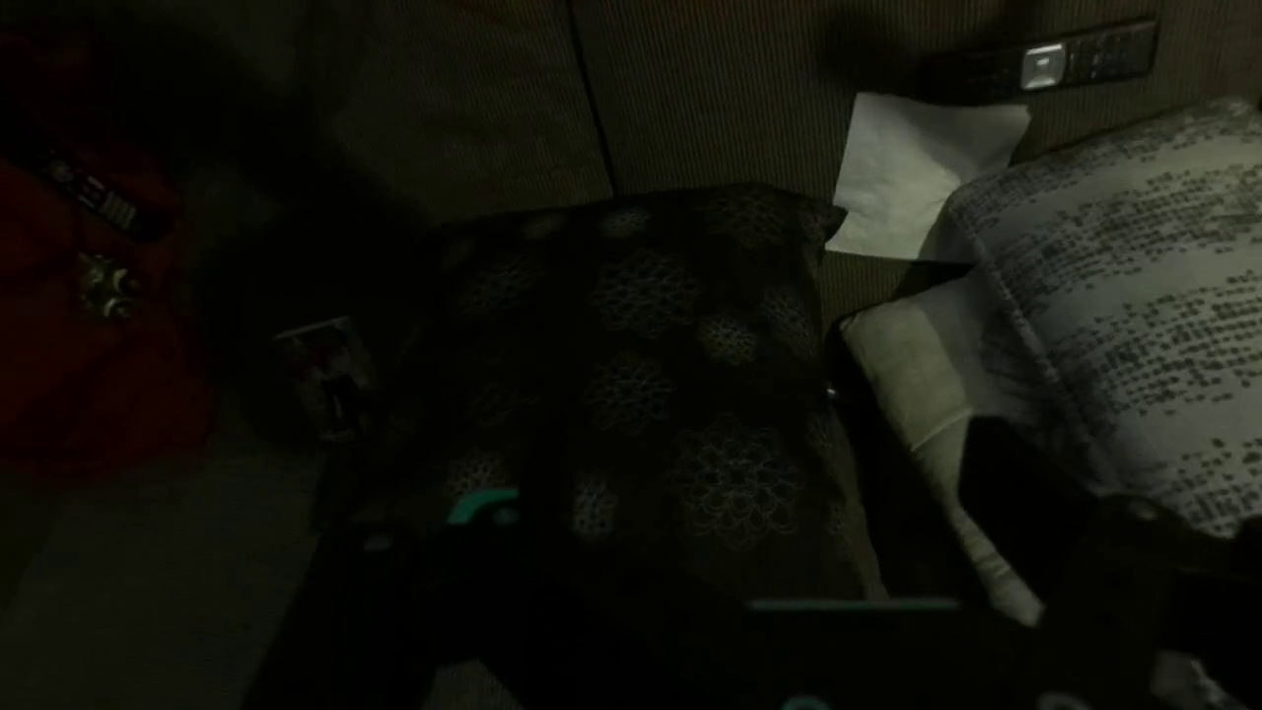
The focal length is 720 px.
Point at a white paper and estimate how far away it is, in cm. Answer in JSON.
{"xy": [908, 177], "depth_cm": 71.5}
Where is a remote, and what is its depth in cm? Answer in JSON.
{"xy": [1093, 55], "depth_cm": 63.7}
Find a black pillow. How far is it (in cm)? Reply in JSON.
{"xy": [641, 375], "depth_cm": 56.7}
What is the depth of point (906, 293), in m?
0.77
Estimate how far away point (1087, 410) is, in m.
0.51
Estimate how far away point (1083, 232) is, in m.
0.58
